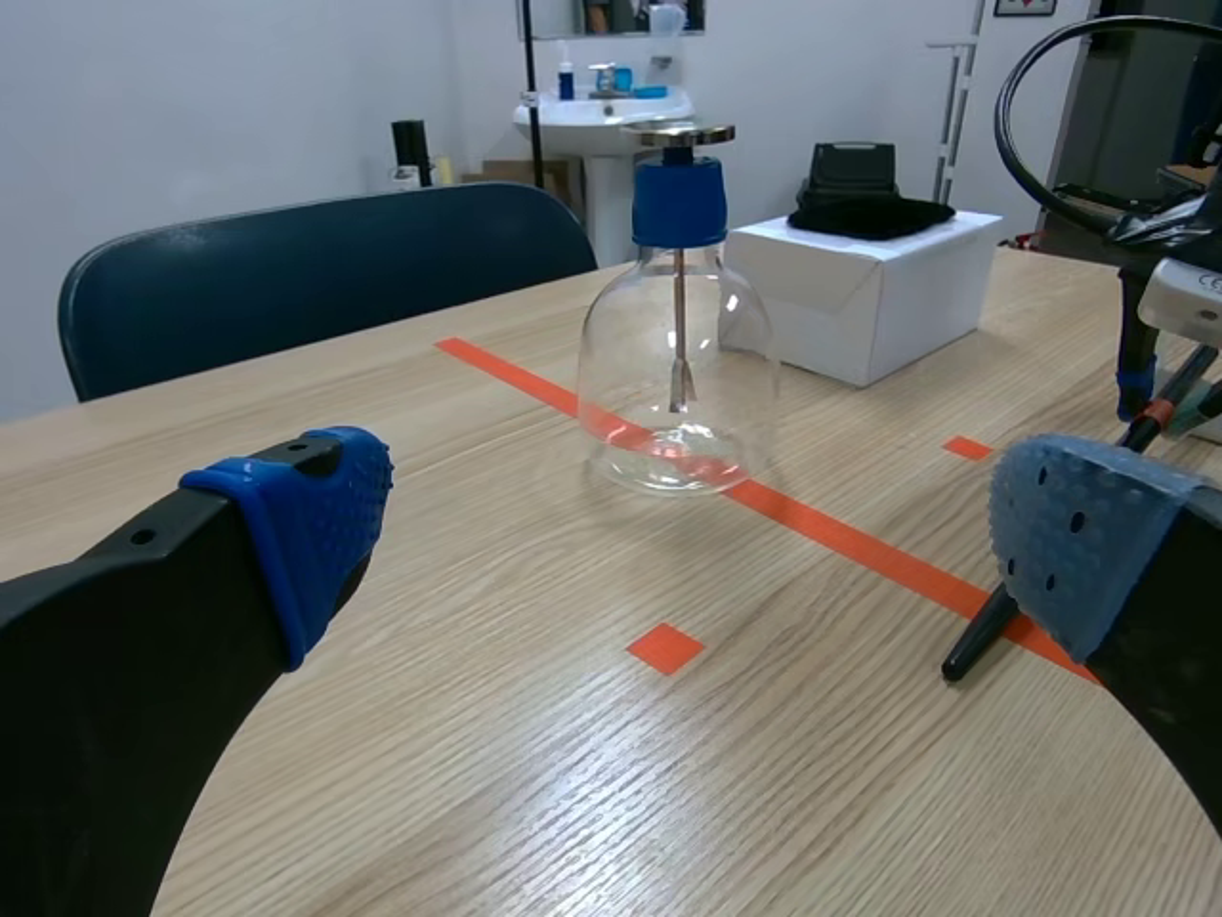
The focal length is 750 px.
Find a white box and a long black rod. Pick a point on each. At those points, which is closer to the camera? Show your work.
White box: at (860, 310), depth ~ 42.9 cm
Long black rod: at (537, 151), depth ~ 186.2 cm
Comparison: 42.9 < 186.2
Answer: white box
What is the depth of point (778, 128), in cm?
259.6
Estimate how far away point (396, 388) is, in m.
0.46
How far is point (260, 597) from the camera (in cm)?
8.7
